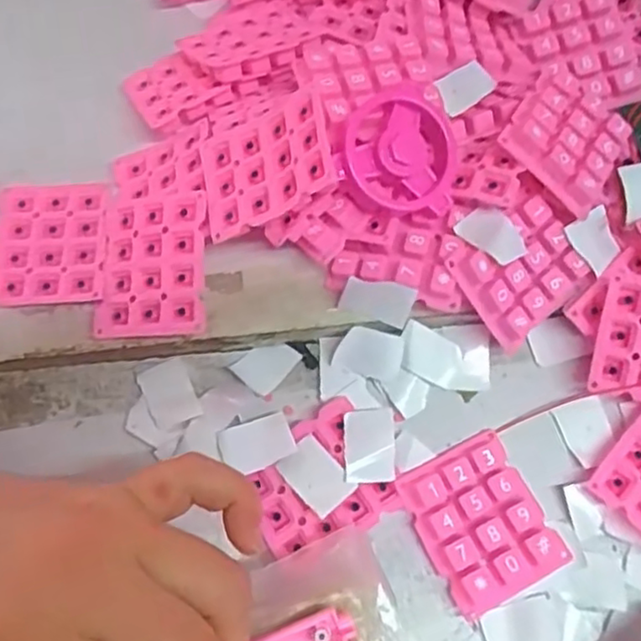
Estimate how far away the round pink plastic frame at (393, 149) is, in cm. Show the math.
Edge pixels: (399, 85), (399, 215)
Physical span ≈ 5.3 cm
Span in pixels = 215 - 85 = 130 px
Focal length ≈ 670 px
Depth = focal length * physical span / span in pixels = 670 * 5.3 / 130 = 27.3 cm
